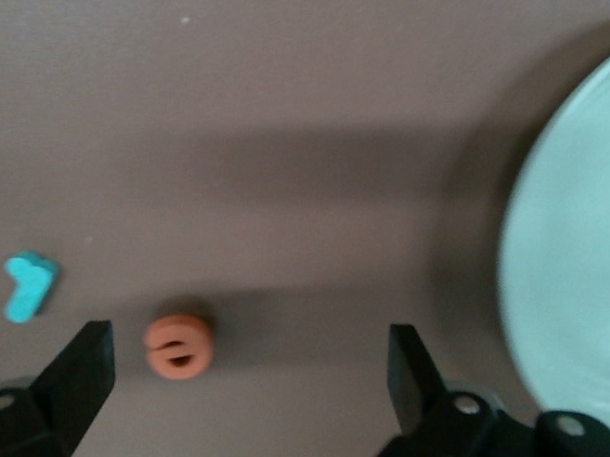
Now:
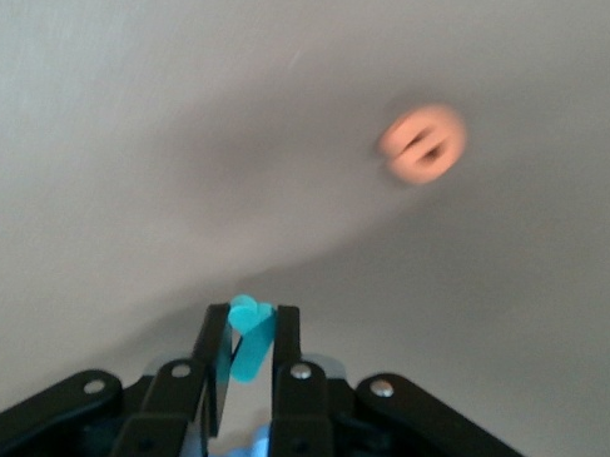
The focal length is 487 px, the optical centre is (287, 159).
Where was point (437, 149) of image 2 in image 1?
[185, 359]
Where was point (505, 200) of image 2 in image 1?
[241, 415]
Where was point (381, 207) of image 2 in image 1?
[126, 383]
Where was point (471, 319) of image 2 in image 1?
out of view
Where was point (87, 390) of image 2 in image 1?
on the gripper
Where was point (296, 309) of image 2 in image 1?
on the gripper
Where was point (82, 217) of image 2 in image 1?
out of view
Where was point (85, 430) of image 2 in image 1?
on the gripper
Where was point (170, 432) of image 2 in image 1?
on the gripper
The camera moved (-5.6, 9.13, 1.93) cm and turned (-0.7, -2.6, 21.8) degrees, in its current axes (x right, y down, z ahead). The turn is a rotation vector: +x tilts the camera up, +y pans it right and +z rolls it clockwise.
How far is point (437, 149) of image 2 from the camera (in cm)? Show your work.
Match in image 1: (185, 359)
Lens distortion: small
Corrected for the turn = (185, 359) rotated by (0.7, 2.6, -21.8) degrees = (287, 370)
Disparity in y = 370 - 149 = 221 px
Pixels from centre = 370 - 159 = 211 px
Depth = (focal length · move down - pixels from centre · move ahead) / disparity = (487 · 9.13 - 211 · 1.93) / 221 = (4446.31 - 407.23) / 221 = 4039.08 / 221 = 18.3 cm
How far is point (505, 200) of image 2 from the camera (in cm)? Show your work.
Match in image 1: (241, 415)
Lens distortion: small
Corrected for the turn = (241, 415) rotated by (0.7, 2.6, -21.8) degrees = (360, 403)
Disparity in y = 403 - 200 = 203 px
Pixels from centre = 403 - 159 = 244 px
Depth = (focal length · move down - pixels from centre · move ahead) / disparity = (487 · 9.13 - 244 · 1.93) / 203 = (4446.31 - 470.92) / 203 = 3975.39 / 203 = 19.6 cm
